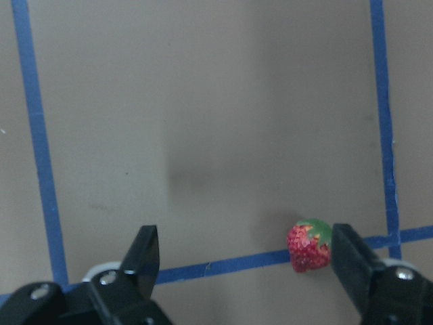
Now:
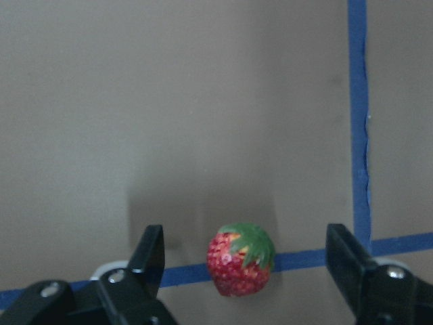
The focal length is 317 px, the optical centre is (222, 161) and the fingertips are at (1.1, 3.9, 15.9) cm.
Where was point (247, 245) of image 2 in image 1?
[319, 233]
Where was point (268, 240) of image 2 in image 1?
[329, 229]
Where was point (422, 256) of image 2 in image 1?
out of view
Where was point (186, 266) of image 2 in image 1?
[268, 252]
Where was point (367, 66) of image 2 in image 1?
[390, 107]
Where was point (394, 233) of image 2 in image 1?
[416, 224]
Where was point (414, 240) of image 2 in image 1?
[430, 230]
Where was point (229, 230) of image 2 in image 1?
[304, 223]
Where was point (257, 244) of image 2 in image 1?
[325, 232]
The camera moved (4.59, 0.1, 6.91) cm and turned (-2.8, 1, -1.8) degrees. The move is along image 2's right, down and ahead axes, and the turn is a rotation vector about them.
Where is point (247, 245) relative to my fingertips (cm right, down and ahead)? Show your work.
In image 1: (319, 233)
Lens distortion: small
With the camera's turn undone = (319, 233) rotated by (2.8, -1, 1.8) degrees = (310, 219)
Disparity in x = 310 - 247 = 63 px
Pixels from centre = 310 - 222 = 88 px
Depth = (focal length * move right - pixels from centre * move ahead) / disparity = (317 * 4.59 - 88 * 6.91) / 63 = (1455.03 - 608.08) / 63 = 846.95 / 63 = 13.4 cm
Right of the camera = (x - centre x) * depth / focal length = (247 - 222) * 13.4 / 317 = 1.1 cm
Down from the camera = (y - centre y) * depth / focal length = (245 - 161) * 13.4 / 317 = 3.6 cm
Offset = (right, down, depth) - fingertips = (1.1, 3.6, 13.4) - (1.1, 3.9, 15.9) = (0.0, -0.3, -2.5) cm
Between the fingers? yes
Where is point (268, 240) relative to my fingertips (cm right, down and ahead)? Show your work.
In image 1: (329, 229)
Lens distortion: small
With the camera's turn undone = (329, 229) rotated by (2.8, -1, 1.8) degrees = (320, 216)
Disparity in x = 320 - 268 = 52 px
Pixels from centre = 320 - 222 = 98 px
Depth = (focal length * move right - pixels from centre * move ahead) / disparity = (317 * 4.59 - 98 * 6.91) / 52 = (1455.03 - 677.18) / 52 = 777.85 / 52 = 15.0 cm
Right of the camera = (x - centre x) * depth / focal length = (268 - 222) * 15.0 / 317 = 2.2 cm
Down from the camera = (y - centre y) * depth / focal length = (240 - 161) * 15.0 / 317 = 3.7 cm
Offset = (right, down, depth) - fingertips = (2.2, 3.7, 15.0) - (1.1, 3.9, 15.9) = (1.1, -0.2, -0.9) cm
Between the fingers? yes
